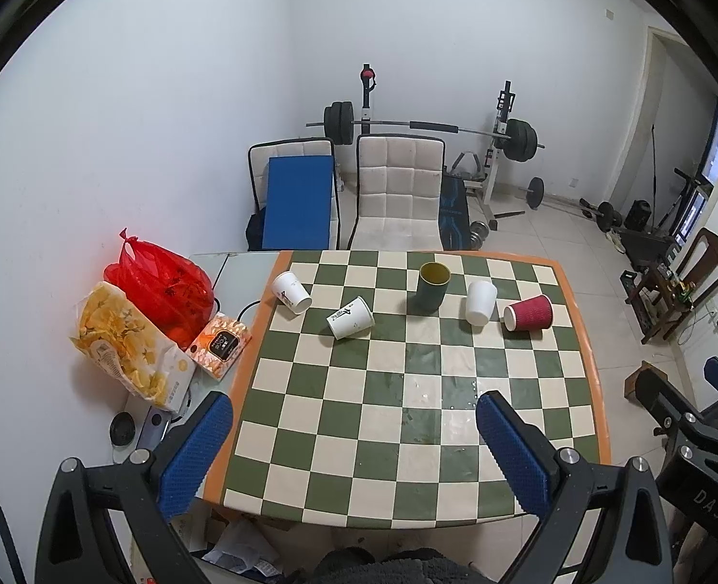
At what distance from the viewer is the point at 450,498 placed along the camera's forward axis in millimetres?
418

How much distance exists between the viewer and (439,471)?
1.495ft

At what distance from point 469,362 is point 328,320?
1.055 feet

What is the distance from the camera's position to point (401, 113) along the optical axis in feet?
6.51

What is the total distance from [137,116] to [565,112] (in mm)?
2830

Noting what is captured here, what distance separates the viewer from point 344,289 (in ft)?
2.44

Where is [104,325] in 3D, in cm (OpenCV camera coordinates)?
(-46.3, 5.4, 38.4)

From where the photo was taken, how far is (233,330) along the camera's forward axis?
23.81 inches

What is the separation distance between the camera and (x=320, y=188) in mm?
1206

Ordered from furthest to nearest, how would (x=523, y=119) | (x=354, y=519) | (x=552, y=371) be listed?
1. (x=523, y=119)
2. (x=552, y=371)
3. (x=354, y=519)

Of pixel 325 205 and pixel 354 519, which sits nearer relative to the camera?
pixel 354 519

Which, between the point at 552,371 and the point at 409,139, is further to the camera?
the point at 409,139

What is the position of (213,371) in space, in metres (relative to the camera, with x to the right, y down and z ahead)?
(-0.303, 0.164, 0.546)

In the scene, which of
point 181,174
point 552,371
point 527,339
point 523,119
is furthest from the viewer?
point 523,119

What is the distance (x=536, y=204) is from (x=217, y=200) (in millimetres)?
2525

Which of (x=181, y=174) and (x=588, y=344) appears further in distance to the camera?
(x=181, y=174)

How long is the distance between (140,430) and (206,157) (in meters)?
0.89

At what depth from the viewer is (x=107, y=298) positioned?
1.276ft

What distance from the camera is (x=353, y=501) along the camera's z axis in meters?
0.42

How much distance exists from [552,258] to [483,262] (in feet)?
5.12

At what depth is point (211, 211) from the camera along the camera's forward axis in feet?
3.17

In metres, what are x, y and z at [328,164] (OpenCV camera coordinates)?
(-0.130, -0.553, 1.189)

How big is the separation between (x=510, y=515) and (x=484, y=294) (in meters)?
0.49
